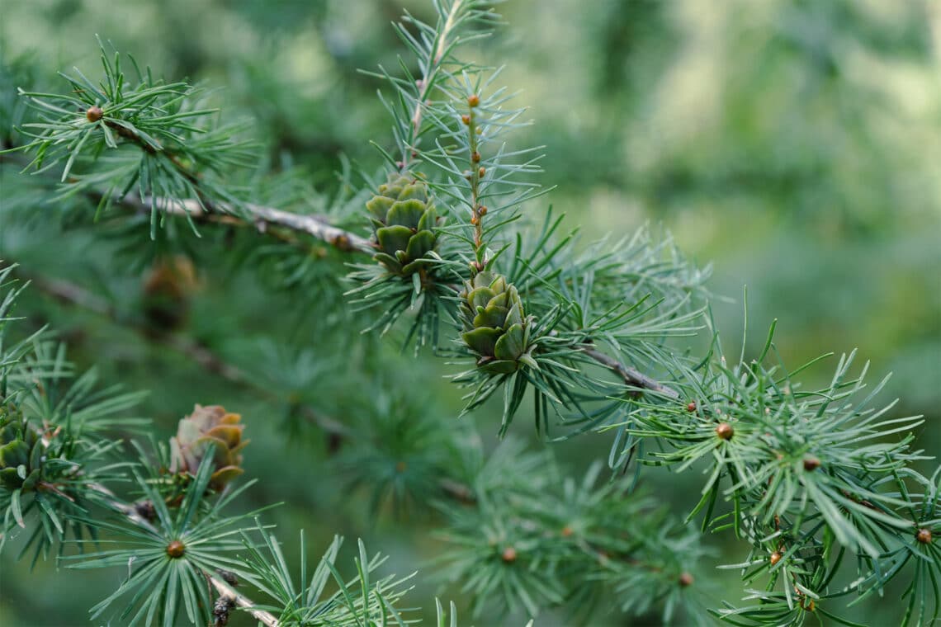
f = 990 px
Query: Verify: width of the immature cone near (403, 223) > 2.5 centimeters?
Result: no
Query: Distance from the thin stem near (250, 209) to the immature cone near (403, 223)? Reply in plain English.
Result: Just about 5 centimeters.
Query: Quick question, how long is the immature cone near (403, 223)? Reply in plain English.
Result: close to 2 centimeters
